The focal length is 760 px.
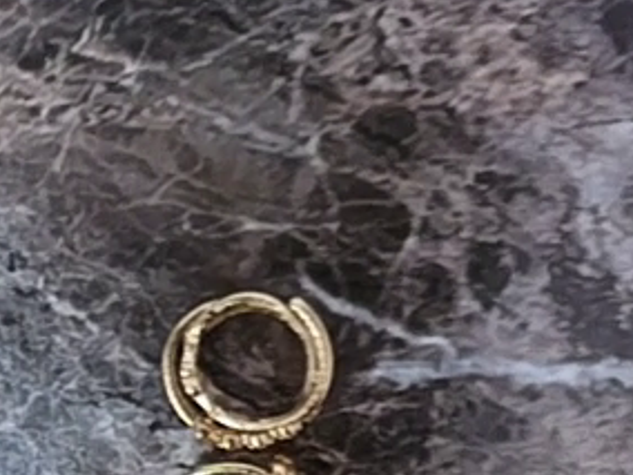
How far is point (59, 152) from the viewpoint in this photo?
103 millimetres

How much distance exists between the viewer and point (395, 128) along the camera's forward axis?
0.107 meters

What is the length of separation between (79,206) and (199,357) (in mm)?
28

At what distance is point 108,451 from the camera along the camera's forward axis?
109mm

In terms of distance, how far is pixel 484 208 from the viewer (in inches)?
4.33

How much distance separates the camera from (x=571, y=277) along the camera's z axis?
0.113 metres

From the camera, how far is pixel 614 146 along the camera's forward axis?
0.111 metres

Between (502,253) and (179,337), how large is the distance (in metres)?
0.049

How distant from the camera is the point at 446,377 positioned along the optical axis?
0.370ft

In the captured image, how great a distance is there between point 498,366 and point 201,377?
1.74 inches

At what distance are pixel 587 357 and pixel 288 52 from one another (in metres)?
0.066

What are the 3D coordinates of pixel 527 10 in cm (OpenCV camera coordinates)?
(3.1, -3.3, 10.7)

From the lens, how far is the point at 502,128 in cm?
10.9

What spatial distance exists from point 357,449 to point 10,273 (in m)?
0.057

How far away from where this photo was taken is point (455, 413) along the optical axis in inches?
4.47

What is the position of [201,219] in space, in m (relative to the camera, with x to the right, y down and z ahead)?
(-0.016, -0.002, 0.106)

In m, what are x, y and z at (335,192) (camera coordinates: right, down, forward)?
(0.003, -0.006, 0.108)
